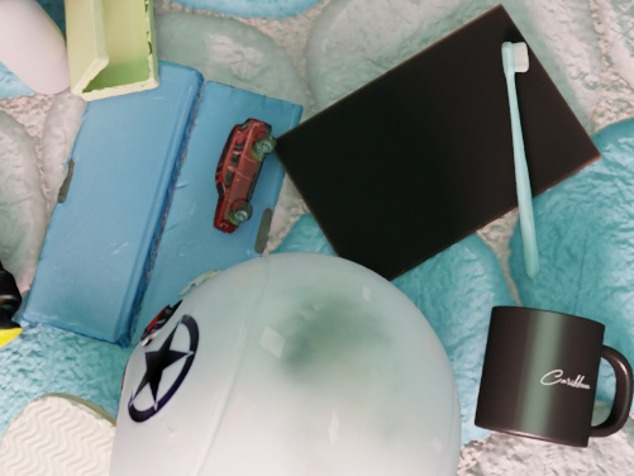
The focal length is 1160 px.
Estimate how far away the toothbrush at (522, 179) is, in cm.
87.5
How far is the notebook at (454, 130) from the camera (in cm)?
89.8
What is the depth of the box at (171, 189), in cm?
92.3
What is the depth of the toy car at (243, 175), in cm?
89.3
